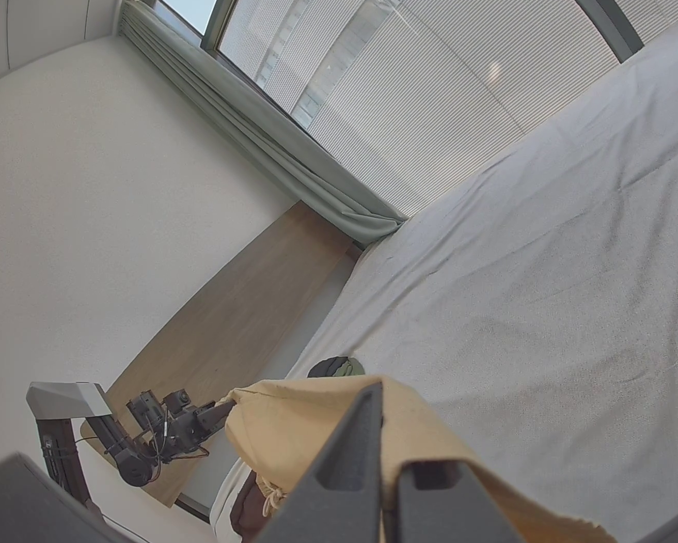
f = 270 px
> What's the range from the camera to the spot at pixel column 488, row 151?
Around 101.2 centimetres
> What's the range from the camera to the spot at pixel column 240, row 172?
Around 144.1 centimetres
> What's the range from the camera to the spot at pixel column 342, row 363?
Around 66.4 centimetres
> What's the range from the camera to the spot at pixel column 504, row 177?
Around 69.2 centimetres
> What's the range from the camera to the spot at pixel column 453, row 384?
Around 36.1 centimetres
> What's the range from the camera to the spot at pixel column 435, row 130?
Around 108.4 centimetres
